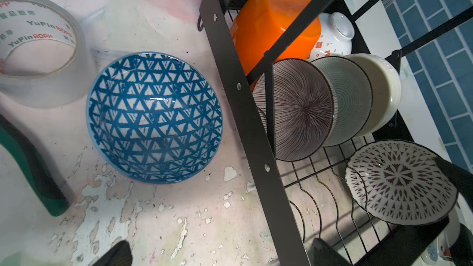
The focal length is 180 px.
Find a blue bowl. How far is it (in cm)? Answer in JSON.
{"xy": [153, 112], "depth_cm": 21.0}
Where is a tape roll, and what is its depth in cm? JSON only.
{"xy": [8, 20], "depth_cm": 18.2}
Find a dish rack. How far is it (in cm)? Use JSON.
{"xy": [348, 220], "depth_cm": 29.7}
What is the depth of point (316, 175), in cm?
29.7
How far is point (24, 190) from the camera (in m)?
0.174
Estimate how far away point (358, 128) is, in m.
0.220
